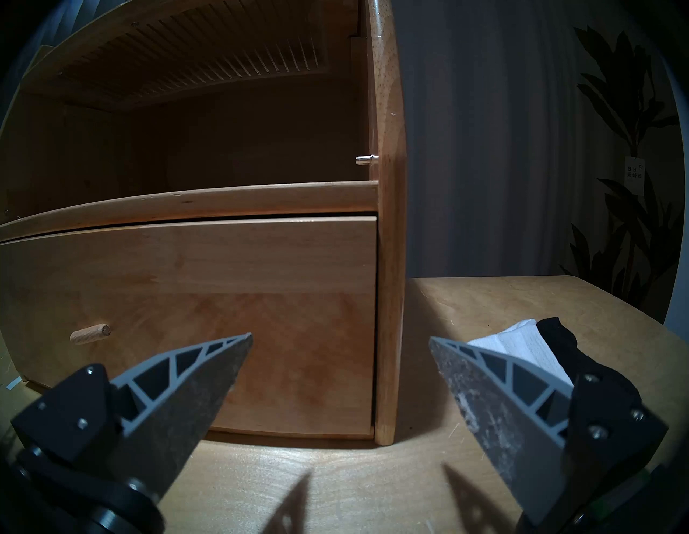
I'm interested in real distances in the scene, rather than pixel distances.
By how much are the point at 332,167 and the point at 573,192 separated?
105.2cm

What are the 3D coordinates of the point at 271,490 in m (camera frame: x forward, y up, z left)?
(0.138, -0.136, 0.042)

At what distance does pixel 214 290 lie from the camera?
13.8 centimetres

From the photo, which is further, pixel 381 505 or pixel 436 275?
pixel 436 275

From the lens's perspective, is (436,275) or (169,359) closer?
(169,359)

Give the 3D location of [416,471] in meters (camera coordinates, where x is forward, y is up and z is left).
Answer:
(0.148, -0.130, -0.048)

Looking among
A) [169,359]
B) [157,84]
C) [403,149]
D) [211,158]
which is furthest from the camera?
[211,158]

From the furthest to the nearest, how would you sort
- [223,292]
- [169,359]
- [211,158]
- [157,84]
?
[211,158] → [157,84] → [223,292] → [169,359]

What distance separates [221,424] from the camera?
173 mm

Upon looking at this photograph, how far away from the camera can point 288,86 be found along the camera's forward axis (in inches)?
16.25

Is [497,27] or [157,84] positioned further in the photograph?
[497,27]

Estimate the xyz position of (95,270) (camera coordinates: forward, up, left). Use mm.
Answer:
(138, -3, 151)

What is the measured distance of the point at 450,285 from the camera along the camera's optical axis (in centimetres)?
44.3

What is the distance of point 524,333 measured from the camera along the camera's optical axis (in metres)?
0.233

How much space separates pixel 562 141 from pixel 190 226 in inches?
50.08

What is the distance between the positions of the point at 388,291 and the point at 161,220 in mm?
128

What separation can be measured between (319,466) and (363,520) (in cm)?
4.5

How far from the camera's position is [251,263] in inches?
5.20

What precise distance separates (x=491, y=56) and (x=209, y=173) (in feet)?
3.444

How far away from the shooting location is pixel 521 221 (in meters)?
0.942

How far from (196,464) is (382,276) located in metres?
0.175

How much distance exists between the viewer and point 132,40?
0.578ft

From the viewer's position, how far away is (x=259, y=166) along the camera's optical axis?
1.493 ft
